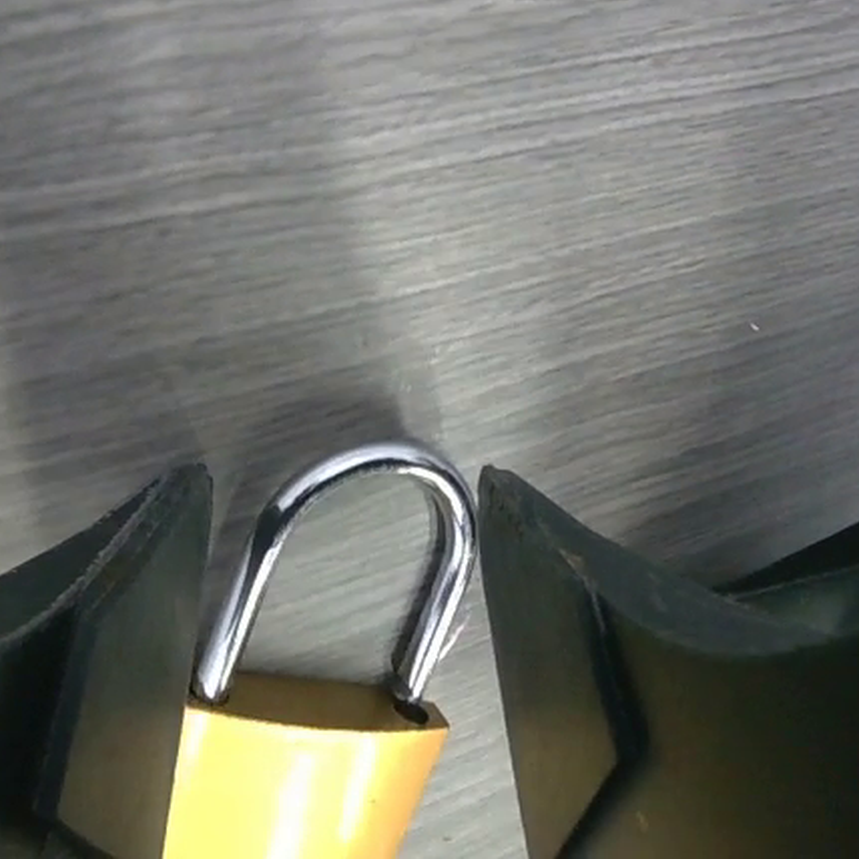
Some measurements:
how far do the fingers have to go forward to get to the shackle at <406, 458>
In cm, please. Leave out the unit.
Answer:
1.2
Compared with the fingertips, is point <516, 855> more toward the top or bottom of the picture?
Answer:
bottom
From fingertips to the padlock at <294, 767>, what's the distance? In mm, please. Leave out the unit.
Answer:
62
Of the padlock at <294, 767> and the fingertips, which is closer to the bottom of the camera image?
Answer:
the padlock at <294, 767>
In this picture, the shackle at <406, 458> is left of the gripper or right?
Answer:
right
